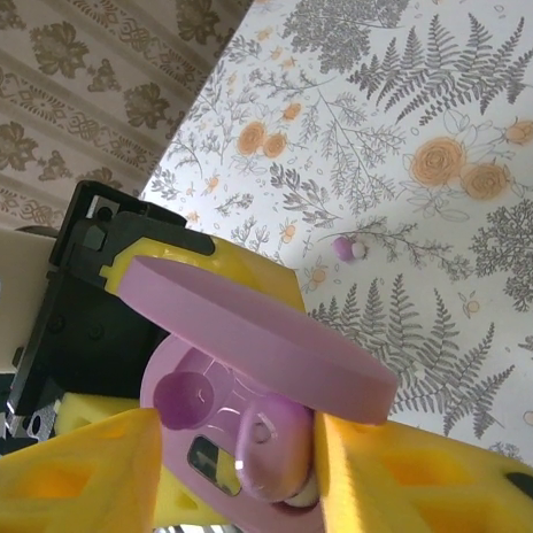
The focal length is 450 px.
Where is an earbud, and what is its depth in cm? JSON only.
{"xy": [271, 447], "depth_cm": 9.2}
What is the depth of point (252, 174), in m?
0.483
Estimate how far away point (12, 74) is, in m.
0.548
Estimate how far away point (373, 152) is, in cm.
38.6
